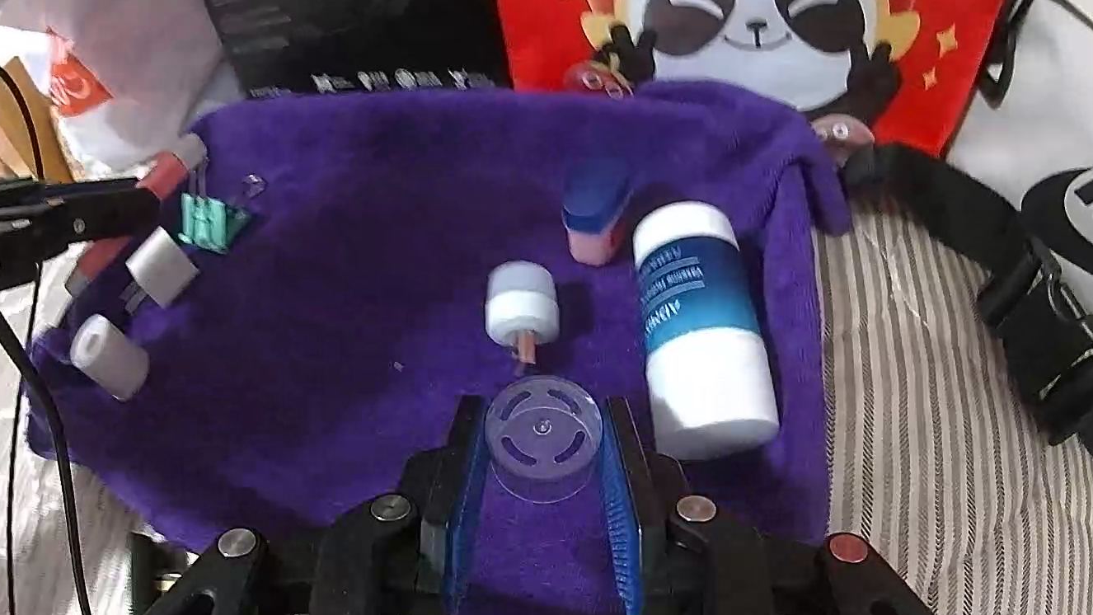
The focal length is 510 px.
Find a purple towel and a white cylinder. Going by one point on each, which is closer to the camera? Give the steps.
Purple towel: pixel (320, 353), depth: about 18.1 cm
White cylinder: pixel (709, 371), depth: about 12.5 cm
Compare the depths: 12.5 < 18.1
Closer to the camera: white cylinder
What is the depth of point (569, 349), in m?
0.171
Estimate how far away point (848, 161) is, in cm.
19.6
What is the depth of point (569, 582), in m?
0.126
